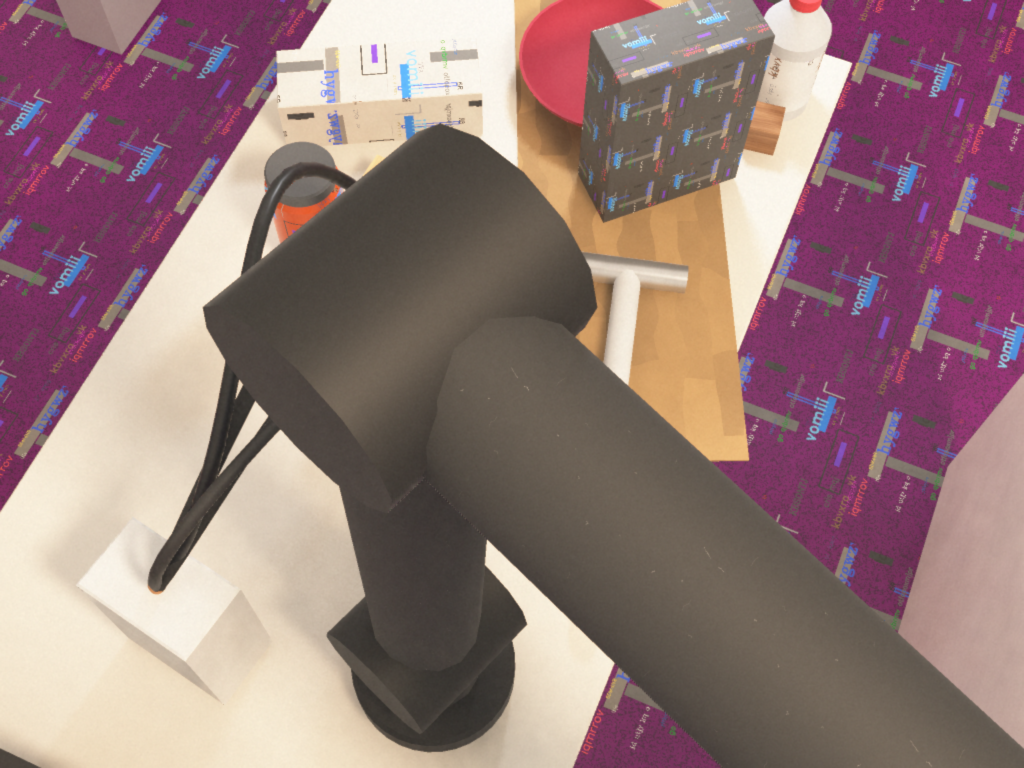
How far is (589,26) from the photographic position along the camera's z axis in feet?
4.410

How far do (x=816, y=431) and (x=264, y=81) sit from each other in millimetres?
1166

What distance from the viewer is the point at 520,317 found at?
457 mm

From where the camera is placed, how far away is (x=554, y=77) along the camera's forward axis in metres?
1.325

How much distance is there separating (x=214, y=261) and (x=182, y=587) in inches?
15.88

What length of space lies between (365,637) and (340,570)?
0.679 feet

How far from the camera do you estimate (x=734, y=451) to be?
3.760 feet

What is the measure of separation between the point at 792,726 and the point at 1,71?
89.77 inches

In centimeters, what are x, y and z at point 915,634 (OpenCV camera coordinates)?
(55.5, 34.5, 175.6)

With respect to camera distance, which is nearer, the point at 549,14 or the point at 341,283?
the point at 341,283

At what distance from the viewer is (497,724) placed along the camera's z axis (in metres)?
1.040

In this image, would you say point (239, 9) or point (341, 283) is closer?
point (341, 283)

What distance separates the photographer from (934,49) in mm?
2375

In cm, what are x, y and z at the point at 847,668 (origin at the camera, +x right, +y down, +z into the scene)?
(11.1, 9.4, 42.1)

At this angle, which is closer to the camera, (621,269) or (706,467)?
(706,467)

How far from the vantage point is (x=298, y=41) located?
2372 mm

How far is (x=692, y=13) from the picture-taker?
1.101 metres
